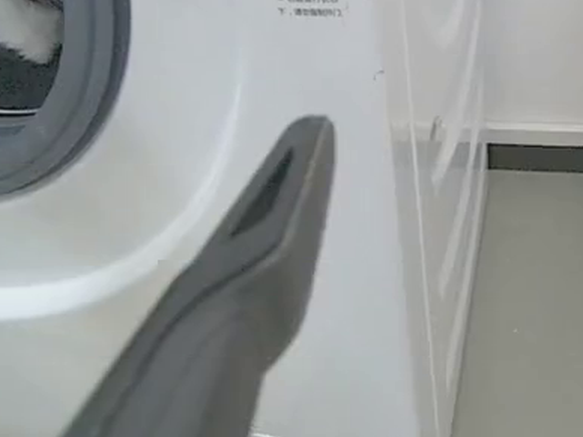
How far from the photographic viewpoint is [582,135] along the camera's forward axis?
2.958ft

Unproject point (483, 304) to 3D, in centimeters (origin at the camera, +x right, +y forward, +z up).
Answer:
(20.3, 79.6, -9.3)

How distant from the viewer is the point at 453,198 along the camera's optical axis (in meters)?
0.598

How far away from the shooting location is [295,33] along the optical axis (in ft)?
1.122

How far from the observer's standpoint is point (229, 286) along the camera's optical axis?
0.289 ft

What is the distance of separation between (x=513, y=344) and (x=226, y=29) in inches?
19.81

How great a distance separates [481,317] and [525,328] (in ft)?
0.155

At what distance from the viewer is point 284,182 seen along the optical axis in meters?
0.102

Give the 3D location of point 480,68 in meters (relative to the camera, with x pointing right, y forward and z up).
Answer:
(0.211, 0.818, 0.170)

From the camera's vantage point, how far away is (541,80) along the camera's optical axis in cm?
87.4

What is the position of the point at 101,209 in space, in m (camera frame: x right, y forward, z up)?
(-0.110, 0.483, 0.008)

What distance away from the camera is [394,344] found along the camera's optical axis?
45.3 cm

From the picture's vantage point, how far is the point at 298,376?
49.5 centimetres

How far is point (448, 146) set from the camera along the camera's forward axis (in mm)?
570
